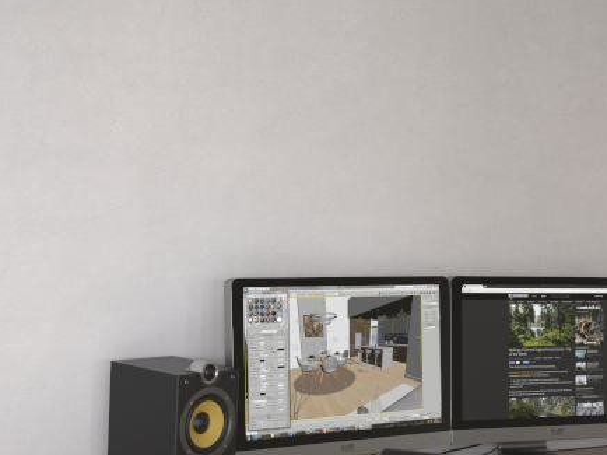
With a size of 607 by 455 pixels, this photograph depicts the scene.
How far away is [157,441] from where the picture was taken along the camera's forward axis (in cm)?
282

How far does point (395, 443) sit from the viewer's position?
10.8 feet

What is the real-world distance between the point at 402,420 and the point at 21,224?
114 cm

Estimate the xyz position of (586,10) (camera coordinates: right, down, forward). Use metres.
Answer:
(0.83, -0.63, 3.78)

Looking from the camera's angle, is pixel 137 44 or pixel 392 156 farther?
pixel 392 156

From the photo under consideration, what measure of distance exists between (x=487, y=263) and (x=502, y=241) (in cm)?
8

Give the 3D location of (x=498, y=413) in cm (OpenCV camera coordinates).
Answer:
(54, 52, 349)

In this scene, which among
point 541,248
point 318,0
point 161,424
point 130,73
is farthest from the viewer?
point 541,248

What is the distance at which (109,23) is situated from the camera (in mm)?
2965

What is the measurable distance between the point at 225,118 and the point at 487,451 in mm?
1296

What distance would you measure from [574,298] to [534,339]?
178mm

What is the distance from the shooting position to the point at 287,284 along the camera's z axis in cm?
310

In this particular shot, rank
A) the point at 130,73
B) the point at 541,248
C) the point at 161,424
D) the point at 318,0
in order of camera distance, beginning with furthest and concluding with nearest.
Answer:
the point at 541,248 → the point at 318,0 → the point at 130,73 → the point at 161,424

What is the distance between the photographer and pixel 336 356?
318 cm

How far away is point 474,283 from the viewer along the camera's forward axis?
11.4ft

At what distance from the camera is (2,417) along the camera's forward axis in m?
2.87

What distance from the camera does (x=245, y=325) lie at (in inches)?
119

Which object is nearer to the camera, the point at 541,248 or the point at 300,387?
the point at 300,387

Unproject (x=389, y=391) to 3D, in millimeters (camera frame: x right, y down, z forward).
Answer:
(225, 431, 3288)

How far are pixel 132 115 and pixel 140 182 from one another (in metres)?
0.16

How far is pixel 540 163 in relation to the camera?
3.72 m

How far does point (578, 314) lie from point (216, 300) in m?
1.11
